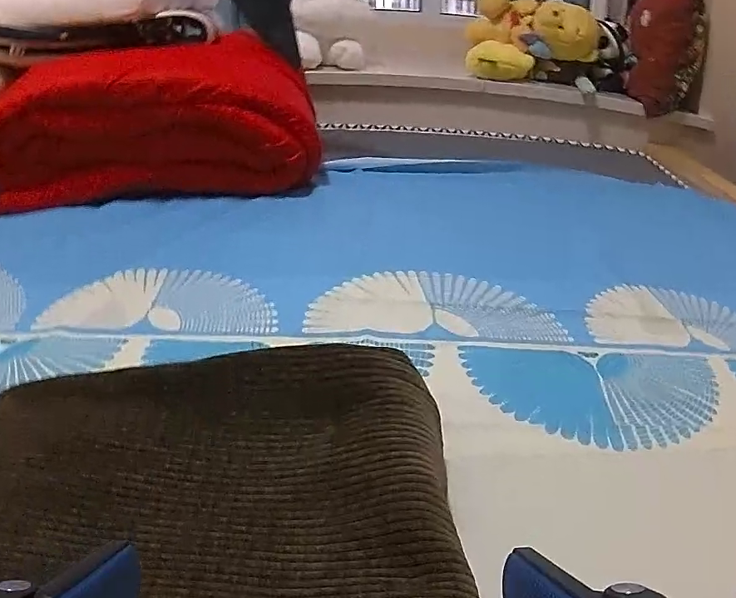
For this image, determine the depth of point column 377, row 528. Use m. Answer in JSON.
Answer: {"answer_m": 0.327}
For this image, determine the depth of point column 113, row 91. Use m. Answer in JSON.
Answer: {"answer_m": 0.903}
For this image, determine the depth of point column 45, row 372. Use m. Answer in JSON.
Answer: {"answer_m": 0.561}
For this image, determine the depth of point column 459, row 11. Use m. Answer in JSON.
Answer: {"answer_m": 2.215}
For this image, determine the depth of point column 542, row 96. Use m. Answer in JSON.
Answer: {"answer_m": 1.460}
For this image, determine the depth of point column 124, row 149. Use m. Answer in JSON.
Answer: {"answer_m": 0.975}
